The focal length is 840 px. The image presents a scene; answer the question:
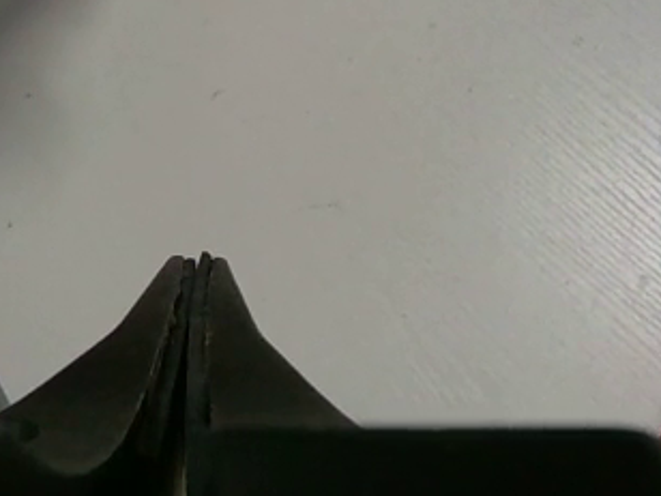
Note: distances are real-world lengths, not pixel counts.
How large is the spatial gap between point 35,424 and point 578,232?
0.327 meters

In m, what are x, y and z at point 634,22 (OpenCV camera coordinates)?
(0.135, -0.101, 0.385)

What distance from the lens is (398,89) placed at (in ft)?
1.378

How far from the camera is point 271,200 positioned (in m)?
0.431

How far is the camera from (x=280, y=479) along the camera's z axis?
33 mm

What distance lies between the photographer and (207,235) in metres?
0.441

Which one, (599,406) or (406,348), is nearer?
(599,406)

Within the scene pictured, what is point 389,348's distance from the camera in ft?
1.283

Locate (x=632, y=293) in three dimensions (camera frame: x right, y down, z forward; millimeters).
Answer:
(122, 18, 360)

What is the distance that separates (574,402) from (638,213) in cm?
8.3

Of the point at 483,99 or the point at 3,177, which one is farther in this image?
the point at 3,177

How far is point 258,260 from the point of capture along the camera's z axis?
1.397 feet

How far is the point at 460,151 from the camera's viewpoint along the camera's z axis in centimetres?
40.1

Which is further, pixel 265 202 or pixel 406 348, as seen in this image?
pixel 265 202

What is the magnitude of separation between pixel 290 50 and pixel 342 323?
0.497 ft

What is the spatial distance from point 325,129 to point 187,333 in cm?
33.2

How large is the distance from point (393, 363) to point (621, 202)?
0.120 meters

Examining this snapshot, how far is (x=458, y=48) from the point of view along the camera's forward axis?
41.3 centimetres

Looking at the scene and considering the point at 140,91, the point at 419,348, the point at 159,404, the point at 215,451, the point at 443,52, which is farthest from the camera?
the point at 140,91

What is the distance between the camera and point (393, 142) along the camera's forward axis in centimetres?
41.4

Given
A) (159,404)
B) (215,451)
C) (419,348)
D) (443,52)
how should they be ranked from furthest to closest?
1. (443,52)
2. (419,348)
3. (159,404)
4. (215,451)

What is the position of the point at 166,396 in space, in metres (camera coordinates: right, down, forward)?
(-0.017, 0.015, 0.087)

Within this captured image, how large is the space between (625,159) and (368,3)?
0.154 meters
